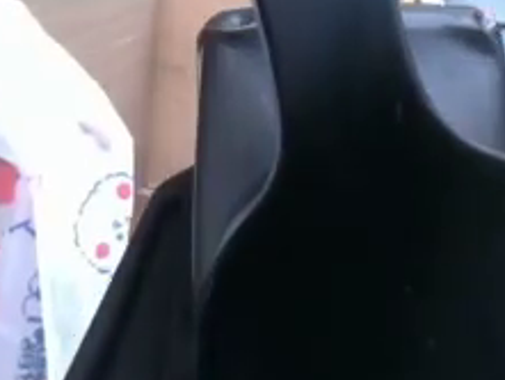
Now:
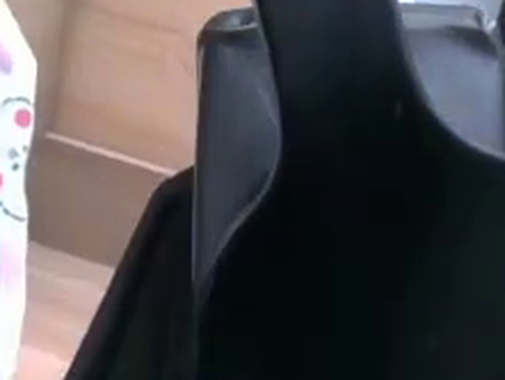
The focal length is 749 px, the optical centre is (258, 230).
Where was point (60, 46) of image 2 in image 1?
[145, 110]
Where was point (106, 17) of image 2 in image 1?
[186, 76]
